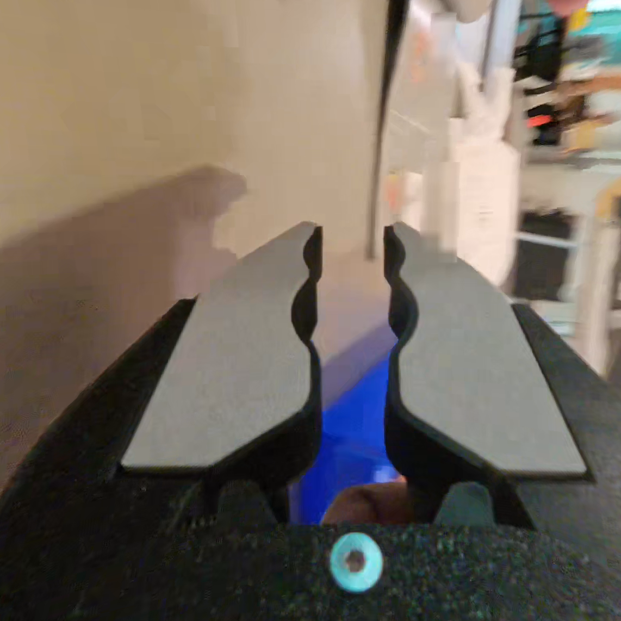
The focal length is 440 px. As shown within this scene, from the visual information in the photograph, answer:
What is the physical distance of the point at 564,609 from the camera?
4.8 centimetres

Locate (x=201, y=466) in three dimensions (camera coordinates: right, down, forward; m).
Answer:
(-0.015, 0.022, 0.068)

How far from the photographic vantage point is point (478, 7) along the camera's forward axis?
300mm

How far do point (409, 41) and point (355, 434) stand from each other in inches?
8.95

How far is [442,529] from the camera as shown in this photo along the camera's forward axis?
5.5cm

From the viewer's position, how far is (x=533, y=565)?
0.051 meters

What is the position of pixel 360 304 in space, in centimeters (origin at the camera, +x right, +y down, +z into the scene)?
(3.4, -0.6, 27.9)

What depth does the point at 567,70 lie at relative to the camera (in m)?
3.596

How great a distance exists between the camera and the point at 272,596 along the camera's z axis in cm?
5.1

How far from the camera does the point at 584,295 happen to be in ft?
1.692

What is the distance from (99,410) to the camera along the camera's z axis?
7.7cm

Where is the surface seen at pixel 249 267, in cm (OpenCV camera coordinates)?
(-1.4, -1.1, 10.7)

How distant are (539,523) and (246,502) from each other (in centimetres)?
3.9

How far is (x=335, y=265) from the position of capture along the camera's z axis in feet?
0.785

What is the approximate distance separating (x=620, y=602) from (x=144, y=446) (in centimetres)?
6.3
